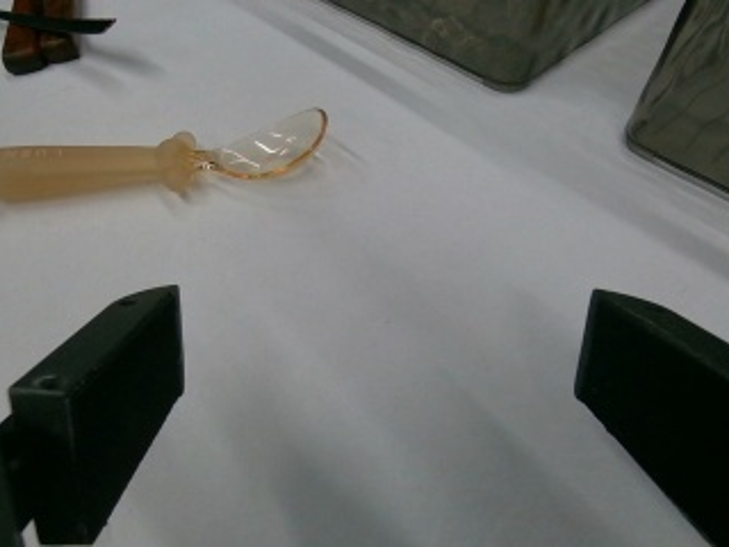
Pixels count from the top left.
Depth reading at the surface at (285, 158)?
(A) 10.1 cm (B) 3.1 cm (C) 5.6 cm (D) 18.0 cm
D
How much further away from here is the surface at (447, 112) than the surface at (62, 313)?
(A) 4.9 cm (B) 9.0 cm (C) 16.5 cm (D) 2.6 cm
A
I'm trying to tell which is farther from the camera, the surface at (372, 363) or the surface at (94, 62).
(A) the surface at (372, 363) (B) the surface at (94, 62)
B
